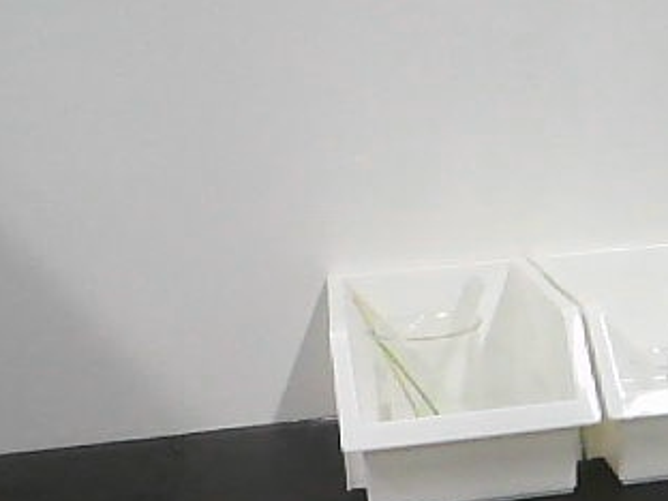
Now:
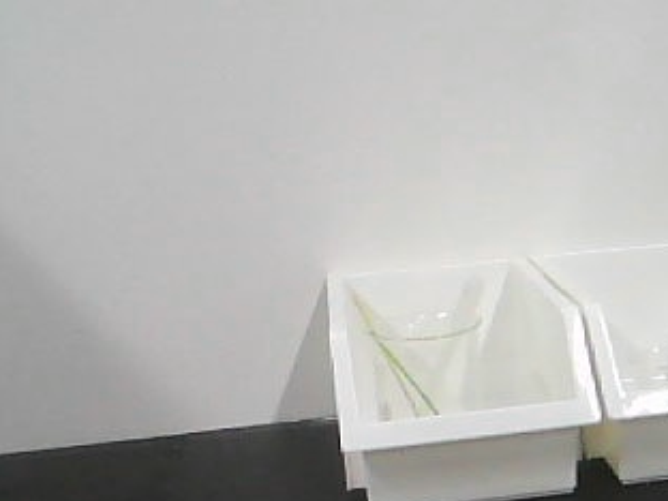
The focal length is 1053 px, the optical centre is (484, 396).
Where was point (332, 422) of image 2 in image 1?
[333, 422]
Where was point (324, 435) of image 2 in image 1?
[324, 435]
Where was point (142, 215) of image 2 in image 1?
[143, 216]
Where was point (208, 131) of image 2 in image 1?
[209, 132]
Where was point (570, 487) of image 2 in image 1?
[570, 487]
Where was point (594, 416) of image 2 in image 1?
[594, 416]
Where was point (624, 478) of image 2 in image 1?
[624, 478]
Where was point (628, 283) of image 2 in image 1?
[628, 284]
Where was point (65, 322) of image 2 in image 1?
[66, 323]
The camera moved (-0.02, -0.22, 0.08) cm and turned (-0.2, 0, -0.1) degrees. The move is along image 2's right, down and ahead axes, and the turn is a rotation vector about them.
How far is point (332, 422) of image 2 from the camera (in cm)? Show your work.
In image 1: (333, 422)
Lens distortion: small
Without the rotation = (333, 422) rotated by (0.2, 0, 0.1) degrees = (333, 418)
Shift in y = 418 - 422 = -4 px, too small to triangulate
Estimated depth ≈ 83.3 cm
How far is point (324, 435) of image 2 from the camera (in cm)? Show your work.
In image 1: (324, 435)
Lens distortion: small
Without the rotation = (324, 435) rotated by (0.2, 0, 0.1) degrees = (324, 431)
Shift in y = 431 - 435 = -4 px, too small to triangulate
Estimated depth ≈ 80.4 cm
